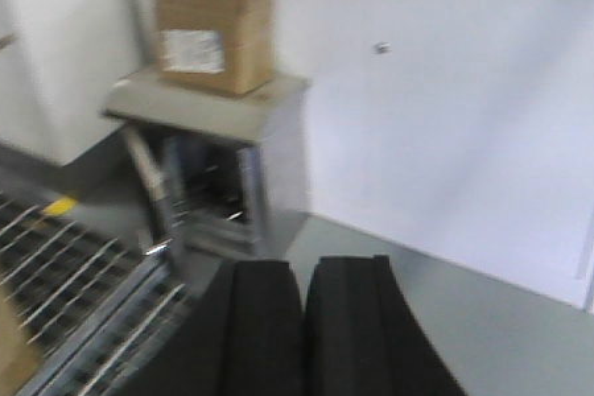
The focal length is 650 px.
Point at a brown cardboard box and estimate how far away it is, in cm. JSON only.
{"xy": [205, 1], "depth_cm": 126.3}
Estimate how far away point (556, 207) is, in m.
1.207
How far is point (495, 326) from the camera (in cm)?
129.6
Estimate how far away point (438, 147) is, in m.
1.279
